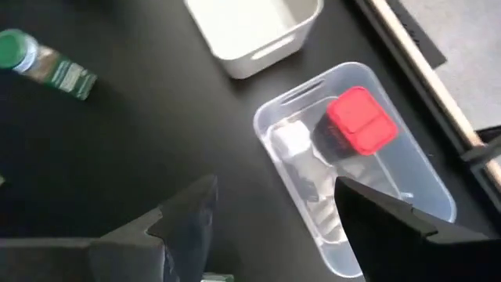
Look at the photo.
Poking the green-lidded jar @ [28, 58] so it moves toward the image's vertical centre line: right or left side? -> Left.
Which way should the red box @ [364, 122] slide to get farther from the centre of the photo, left or right? -> Right.
Hit the red box @ [364, 122] sideways toward the farthest side edge of the frame. Which way is that, left or right? -> Left.
